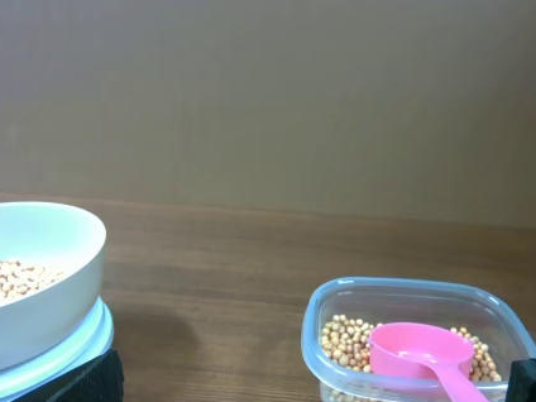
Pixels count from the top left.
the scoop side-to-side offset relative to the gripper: Right: 0.075 meters
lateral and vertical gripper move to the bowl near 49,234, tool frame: Left: 0.244 meters, down: 0.085 meters
